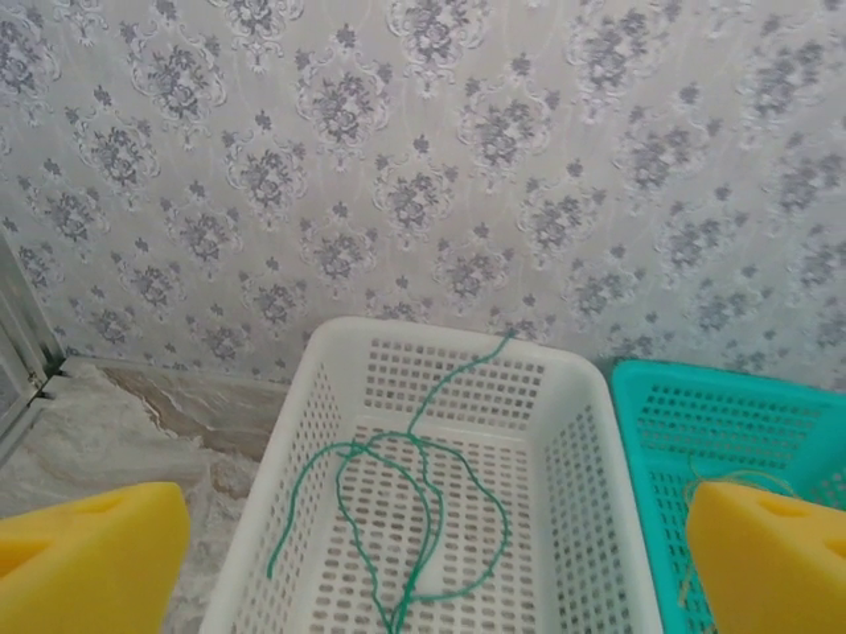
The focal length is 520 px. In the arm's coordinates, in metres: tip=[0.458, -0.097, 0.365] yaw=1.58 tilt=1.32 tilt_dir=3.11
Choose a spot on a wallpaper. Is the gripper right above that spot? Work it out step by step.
Wallpaper: pixel (606, 178)
Going straight down, the gripper lands: below the picture
Error right in the picture ~ 0.141 m
Error up in the picture ~ 0.318 m
Picture right, in the arm's axes = (cos(yaw), sin(yaw)) = (cos(1.58), sin(1.58)) = (-0.009, 1.000)
Picture up, in the arm's axes = (-sin(yaw), cos(yaw)) = (-1.000, -0.009)
Move = error right * picture right + error up * picture up = 0.141 * (-0.009, 1.000) + 0.318 * (-1.000, -0.009) = (-0.319, 0.138) m
Goal = tip + move = (0.458, -0.097) + (-0.319, 0.138) = (0.139, 0.041) m
Length of the move = sqrt((-0.319)**2 + 0.138**2) = 0.348 m
Lined up (within 0.02 m)? 0.348 >= 0.02, so no
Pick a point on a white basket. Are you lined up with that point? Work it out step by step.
White basket: pixel (530, 415)
Going straight down, the gripper lands: below the picture
Error right in the picture ~ 0.141 m
Error up in the picture ~ 0.280 m
Picture right, in the arm's axes = (cos(yaw), sin(yaw)) = (cos(1.58), sin(1.58)) = (-0.009, 1.000)
Picture up, in the arm's axes = (-sin(yaw), cos(yaw)) = (-1.000, -0.009)
Move = error right * picture right + error up * picture up = 0.141 * (-0.009, 1.000) + 0.280 * (-1.000, -0.009) = (-0.281, 0.138) m
Goal = tip + move = (0.458, -0.097) + (-0.281, 0.138) = (0.177, 0.041) m
Length of the move = sqrt((-0.281)**2 + 0.138**2) = 0.313 m
Lined up (within 0.02 m)? 0.313 >= 0.02, so no
